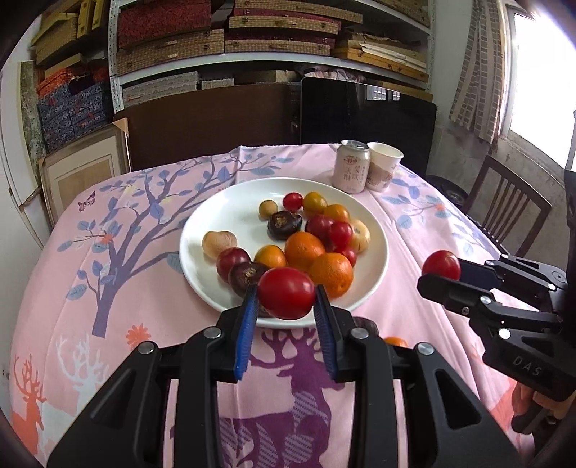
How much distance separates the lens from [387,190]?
41.7 cm

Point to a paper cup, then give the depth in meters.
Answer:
(383, 166), 0.371 meters

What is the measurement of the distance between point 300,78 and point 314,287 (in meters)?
1.285

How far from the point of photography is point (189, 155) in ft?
3.178

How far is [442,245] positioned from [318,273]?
0.809 ft

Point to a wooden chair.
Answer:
(503, 212)

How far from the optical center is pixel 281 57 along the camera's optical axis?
0.819 metres

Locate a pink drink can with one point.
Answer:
[351, 166]

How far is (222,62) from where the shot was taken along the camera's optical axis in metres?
0.762

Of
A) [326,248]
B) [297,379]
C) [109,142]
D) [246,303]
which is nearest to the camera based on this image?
[246,303]

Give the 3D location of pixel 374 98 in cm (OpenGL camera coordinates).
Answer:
(47.4, 73.3, -93.7)

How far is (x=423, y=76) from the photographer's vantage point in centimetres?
94.3

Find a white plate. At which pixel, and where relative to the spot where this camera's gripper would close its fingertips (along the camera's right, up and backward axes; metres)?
(230,212), offset (-0.080, 0.071, -0.190)

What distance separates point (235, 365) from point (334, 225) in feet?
0.657

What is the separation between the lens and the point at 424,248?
295 millimetres

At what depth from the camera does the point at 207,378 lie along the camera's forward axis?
0.056 meters

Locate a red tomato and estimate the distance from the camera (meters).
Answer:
(287, 293), 0.111 meters

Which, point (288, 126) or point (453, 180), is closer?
point (288, 126)

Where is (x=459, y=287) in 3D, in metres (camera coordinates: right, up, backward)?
(0.107, -0.031, -0.102)

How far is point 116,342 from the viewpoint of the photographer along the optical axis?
0.170 metres

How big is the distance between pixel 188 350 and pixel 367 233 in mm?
244

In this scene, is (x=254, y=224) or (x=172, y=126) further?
(x=172, y=126)
